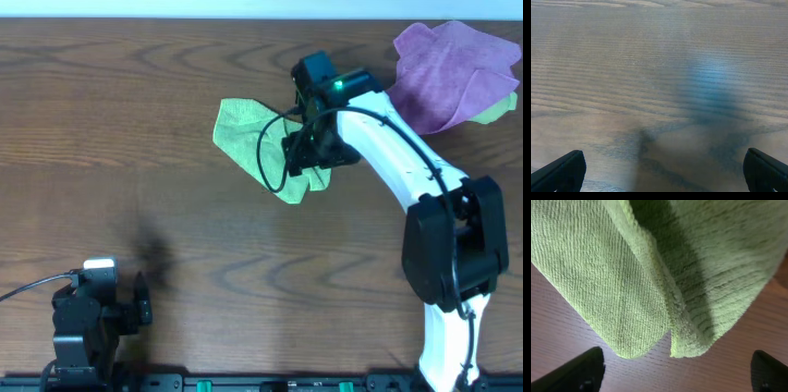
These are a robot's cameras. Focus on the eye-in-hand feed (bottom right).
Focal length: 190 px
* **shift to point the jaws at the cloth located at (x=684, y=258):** 0.2 inches right and 1.6 inches up
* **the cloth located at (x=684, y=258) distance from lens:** 4.9 inches
